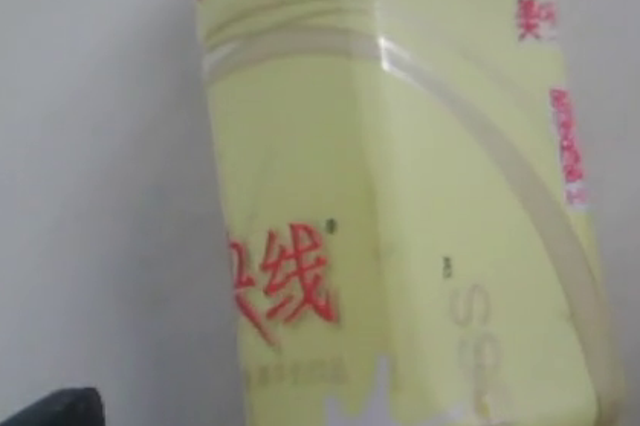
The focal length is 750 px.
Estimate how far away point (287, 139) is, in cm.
11.0
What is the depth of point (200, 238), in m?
0.174
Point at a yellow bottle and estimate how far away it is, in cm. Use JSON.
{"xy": [429, 362], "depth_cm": 10.2}
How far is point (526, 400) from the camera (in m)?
0.104
